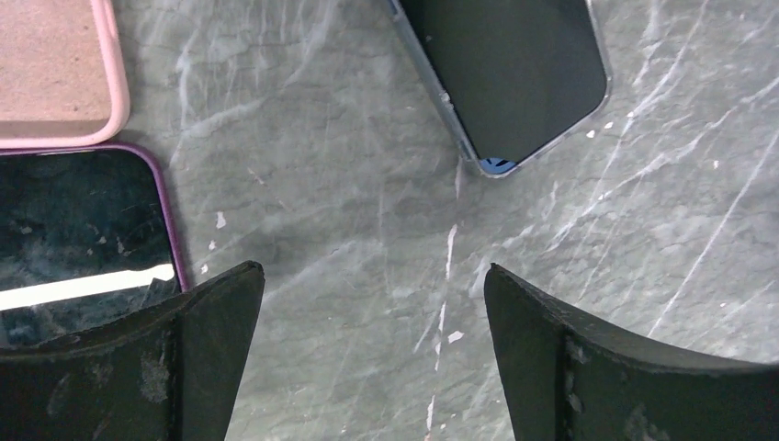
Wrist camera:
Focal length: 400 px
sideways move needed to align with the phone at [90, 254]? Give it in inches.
3.9 left
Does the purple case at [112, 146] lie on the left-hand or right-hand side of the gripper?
left
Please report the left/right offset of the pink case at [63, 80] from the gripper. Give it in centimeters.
9.6 left
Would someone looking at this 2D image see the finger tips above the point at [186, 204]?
no
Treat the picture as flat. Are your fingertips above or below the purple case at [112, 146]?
below
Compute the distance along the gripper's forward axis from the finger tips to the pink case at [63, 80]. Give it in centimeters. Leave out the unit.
3.0
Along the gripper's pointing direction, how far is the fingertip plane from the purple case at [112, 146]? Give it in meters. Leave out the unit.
0.022
